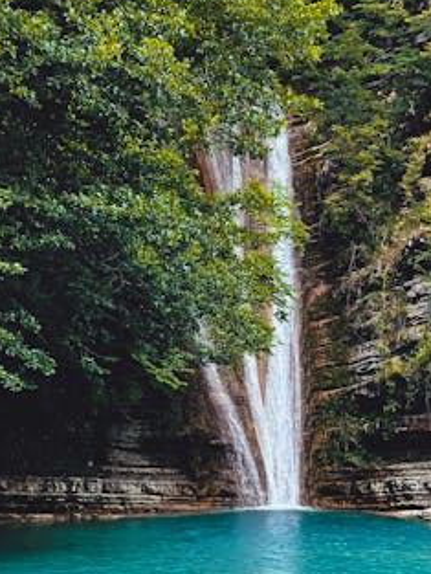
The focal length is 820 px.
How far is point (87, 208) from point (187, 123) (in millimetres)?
2862

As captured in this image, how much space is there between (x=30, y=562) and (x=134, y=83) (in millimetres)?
7370

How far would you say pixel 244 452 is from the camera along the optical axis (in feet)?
69.5

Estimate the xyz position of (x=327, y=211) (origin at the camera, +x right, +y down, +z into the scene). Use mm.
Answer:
(3363, -2205, 25038)

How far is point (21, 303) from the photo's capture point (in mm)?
13943

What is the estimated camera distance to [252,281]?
16321mm

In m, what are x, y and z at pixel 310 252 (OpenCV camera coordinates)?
(2.96, -1.04, 25.69)

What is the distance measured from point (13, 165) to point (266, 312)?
12.0 metres

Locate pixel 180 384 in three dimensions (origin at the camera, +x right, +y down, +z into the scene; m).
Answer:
(-0.77, 2.15, 18.14)

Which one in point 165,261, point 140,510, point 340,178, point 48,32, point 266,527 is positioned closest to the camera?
point 48,32

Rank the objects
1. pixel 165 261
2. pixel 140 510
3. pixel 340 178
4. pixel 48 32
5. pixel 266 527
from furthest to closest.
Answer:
1. pixel 340 178
2. pixel 140 510
3. pixel 266 527
4. pixel 165 261
5. pixel 48 32

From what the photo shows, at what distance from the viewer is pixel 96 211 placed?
12.4 metres

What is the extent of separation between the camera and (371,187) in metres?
24.2

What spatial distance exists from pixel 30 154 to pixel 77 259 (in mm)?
1889

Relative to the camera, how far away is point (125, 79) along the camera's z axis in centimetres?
1249

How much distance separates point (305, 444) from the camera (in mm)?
21517

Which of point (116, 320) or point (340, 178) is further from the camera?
point (340, 178)

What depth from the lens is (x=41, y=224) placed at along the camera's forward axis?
1239cm

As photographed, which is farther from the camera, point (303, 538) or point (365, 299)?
point (365, 299)

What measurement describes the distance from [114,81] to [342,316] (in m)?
12.4

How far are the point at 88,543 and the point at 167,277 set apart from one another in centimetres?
519

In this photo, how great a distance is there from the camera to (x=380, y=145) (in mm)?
24457
